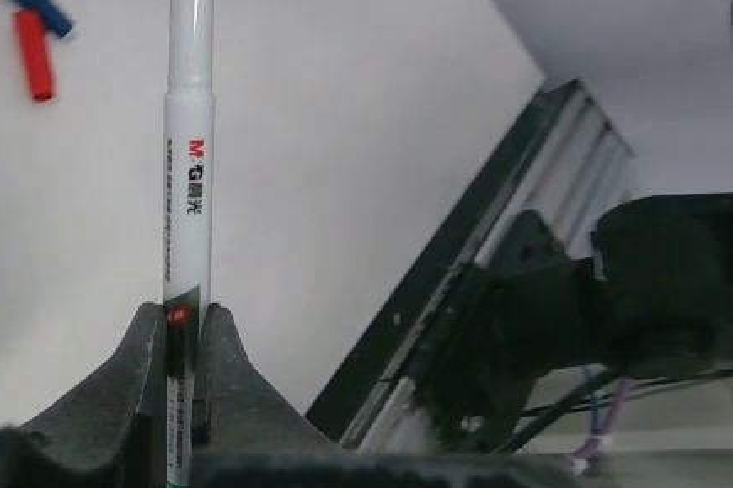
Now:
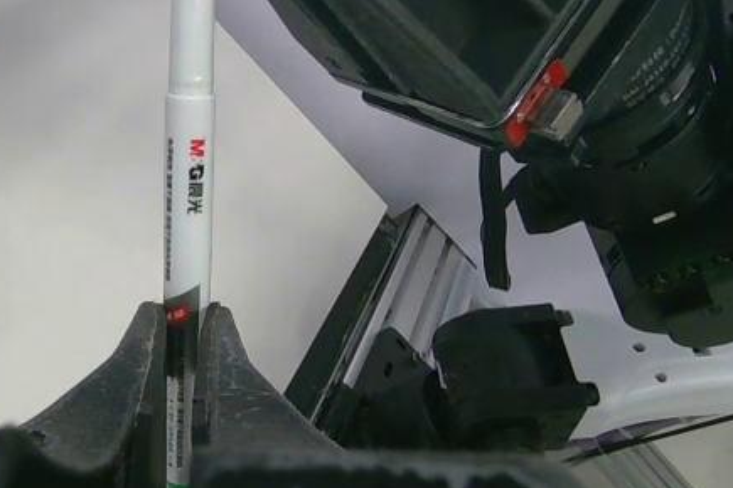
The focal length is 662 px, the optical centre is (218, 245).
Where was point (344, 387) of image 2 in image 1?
[475, 267]
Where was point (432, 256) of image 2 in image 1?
[585, 140]
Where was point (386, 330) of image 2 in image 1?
[527, 213]
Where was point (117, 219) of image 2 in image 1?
[254, 57]
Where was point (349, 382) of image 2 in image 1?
[481, 262]
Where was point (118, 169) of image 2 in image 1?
[260, 1]
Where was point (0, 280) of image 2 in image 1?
[132, 108]
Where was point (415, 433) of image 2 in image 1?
[554, 324]
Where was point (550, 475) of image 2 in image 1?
on the gripper
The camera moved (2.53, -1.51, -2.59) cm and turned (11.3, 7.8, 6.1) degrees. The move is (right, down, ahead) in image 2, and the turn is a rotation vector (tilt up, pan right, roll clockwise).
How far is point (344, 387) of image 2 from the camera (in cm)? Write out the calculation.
Match in image 1: (475, 267)
Lens distortion: small
Corrected for the turn = (475, 267) rotated by (-11.3, -7.8, -6.1) degrees = (388, 374)
Parallax in x = 388 - 344 = 44 px
Pixels from centre = 388 - 218 = 170 px
Depth = (focal length * move right - pixels from centre * move ahead) / parallax = (662 * 2.53 - 170 * (-2.59)) / 44 = (1674.86 - (-440.3)) / 44 = 2115.16 / 44 = 48.1 cm
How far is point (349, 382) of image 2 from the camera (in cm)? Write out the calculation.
Match in image 1: (481, 262)
Lens distortion: small
Corrected for the turn = (481, 262) rotated by (-11.3, -7.8, -6.1) degrees = (393, 368)
Parallax in x = 393 - 349 = 44 px
Pixels from centre = 393 - 218 = 175 px
Depth = (focal length * move right - pixels from centre * move ahead) / parallax = (662 * 2.53 - 175 * (-2.59)) / 44 = (1674.86 - (-453.25)) / 44 = 2128.11 / 44 = 48.4 cm
